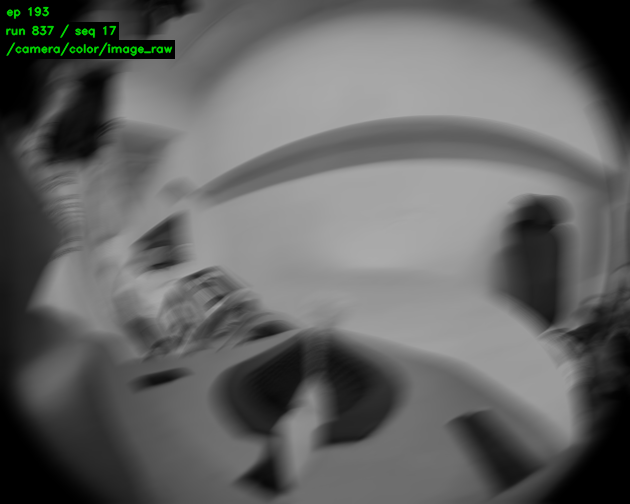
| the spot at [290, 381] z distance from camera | 74 millimetres |
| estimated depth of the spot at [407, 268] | 740 millimetres |
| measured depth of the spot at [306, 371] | 92 millimetres |
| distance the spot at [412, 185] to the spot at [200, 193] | 1673 millimetres |
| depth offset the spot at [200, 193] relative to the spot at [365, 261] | 325 millimetres |
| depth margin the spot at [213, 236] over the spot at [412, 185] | 622 millimetres |
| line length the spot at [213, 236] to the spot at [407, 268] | 1599 millimetres |
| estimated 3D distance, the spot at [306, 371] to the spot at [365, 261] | 776 millimetres |
